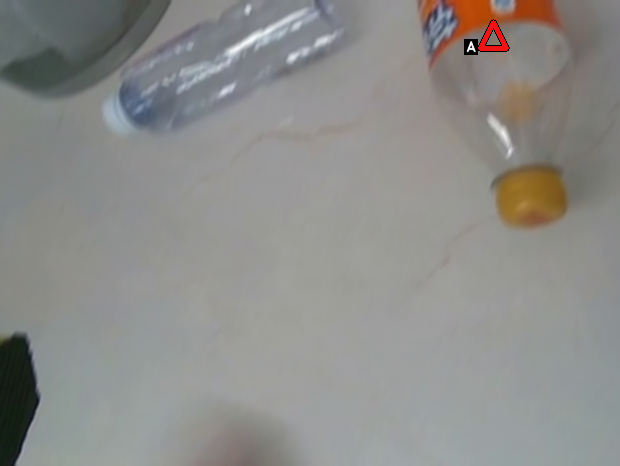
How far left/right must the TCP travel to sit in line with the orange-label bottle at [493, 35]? right: 2.8 in
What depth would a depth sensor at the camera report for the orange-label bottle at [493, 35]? 11.4 in
